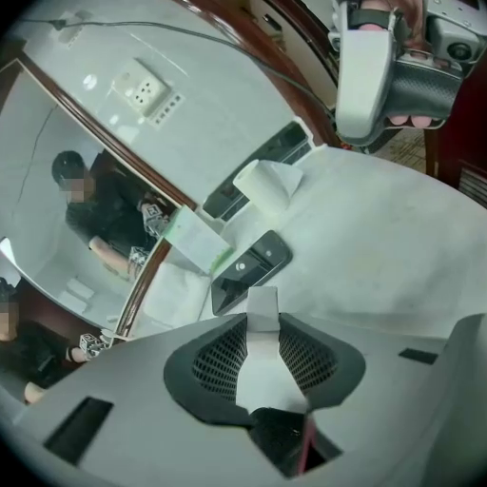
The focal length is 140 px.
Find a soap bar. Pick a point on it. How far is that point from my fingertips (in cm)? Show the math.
Where the fingertips would meet: at (273, 306), depth ≈ 11.0 cm
Soap bar: at (262, 301), depth ≈ 11.5 cm
Forward = object depth - fingertip depth = 11.5 - 11.0 = 0.5 cm
Right of the fingertips ≈ -0.8 cm
Down from the fingertips ≈ -0.2 cm
Total distance = √(forward² + right² + down²) = √(0.5² + (-0.8)² + (-0.2)²) = 1.0 cm
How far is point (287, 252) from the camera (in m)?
0.203
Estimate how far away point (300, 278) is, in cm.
17.6
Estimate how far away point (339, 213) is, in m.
0.189
